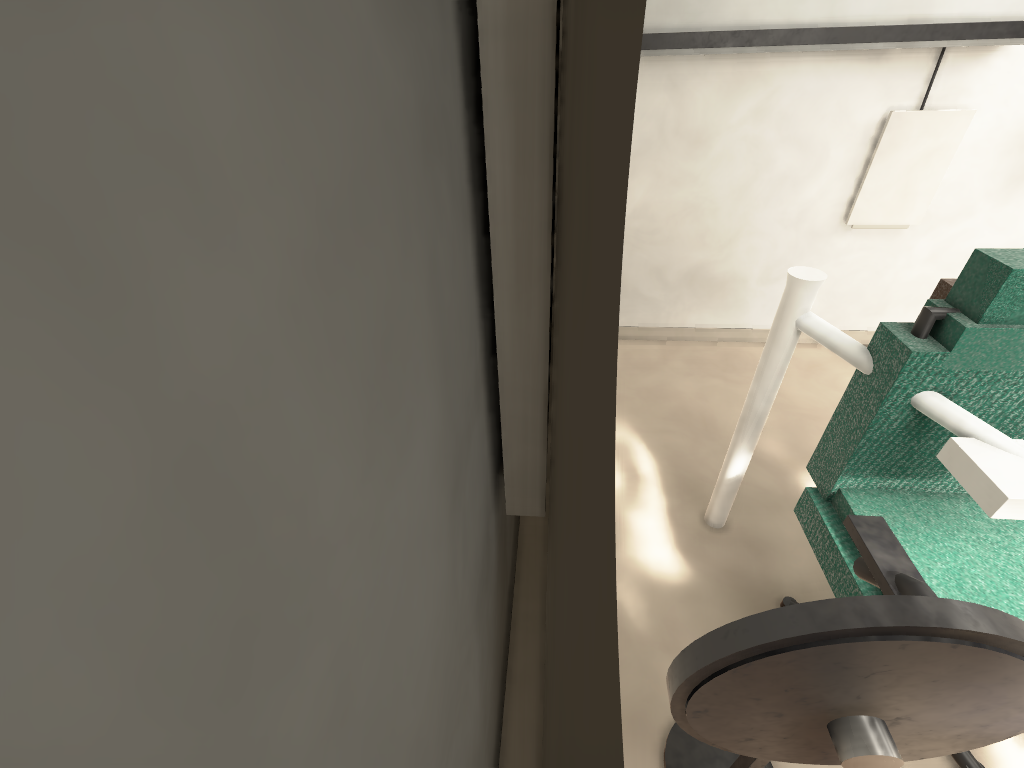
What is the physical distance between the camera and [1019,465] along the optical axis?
1237mm

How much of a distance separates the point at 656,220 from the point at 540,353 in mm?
2655

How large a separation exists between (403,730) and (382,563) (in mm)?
223

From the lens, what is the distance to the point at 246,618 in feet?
0.759

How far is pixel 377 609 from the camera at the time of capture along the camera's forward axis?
1.351ft

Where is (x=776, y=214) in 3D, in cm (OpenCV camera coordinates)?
(177.3, -113.6, 313.2)

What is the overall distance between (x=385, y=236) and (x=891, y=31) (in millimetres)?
3241

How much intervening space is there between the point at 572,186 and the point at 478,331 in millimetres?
848

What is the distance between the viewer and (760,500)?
2.491 meters

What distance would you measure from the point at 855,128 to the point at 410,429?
3.535 m

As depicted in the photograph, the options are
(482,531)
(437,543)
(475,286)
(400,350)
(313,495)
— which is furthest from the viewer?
(482,531)

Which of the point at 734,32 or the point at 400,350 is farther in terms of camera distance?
the point at 734,32

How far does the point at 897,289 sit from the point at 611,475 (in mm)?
4405

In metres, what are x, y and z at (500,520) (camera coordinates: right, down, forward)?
(-0.036, 0.426, 1.460)

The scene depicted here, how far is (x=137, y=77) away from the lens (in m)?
0.163

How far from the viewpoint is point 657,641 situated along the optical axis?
193.7cm

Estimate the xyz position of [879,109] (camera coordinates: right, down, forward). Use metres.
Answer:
(2.149, -1.605, 2.733)

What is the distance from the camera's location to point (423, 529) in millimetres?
557

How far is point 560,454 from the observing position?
0.118 meters

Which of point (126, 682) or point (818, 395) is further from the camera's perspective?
point (818, 395)

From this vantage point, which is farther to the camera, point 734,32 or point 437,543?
point 734,32

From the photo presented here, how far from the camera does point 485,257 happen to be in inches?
38.98

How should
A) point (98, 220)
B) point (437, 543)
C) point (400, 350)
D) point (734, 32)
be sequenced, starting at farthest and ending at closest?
1. point (734, 32)
2. point (437, 543)
3. point (400, 350)
4. point (98, 220)
